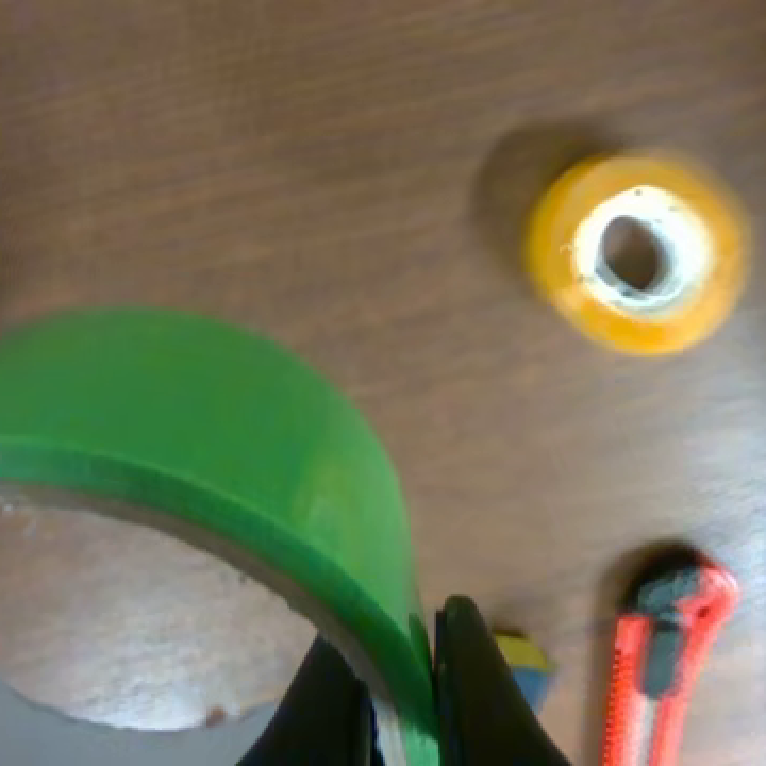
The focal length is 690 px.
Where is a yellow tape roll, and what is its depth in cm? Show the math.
Position in the image: (654, 318)
Edges: (550, 190), (730, 310)
Size in the image = sqrt((730 - 550)^2 + (310 - 190)^2) = 216 px
Physical size ≈ 6.1 cm
Depth = focal length * physical size / size in the image = 690 * 6.1 / 216 = 19.5 cm
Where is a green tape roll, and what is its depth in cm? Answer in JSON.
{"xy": [139, 407], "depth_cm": 7.2}
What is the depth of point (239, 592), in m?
0.231
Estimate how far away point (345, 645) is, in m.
0.073
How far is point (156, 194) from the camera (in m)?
0.191
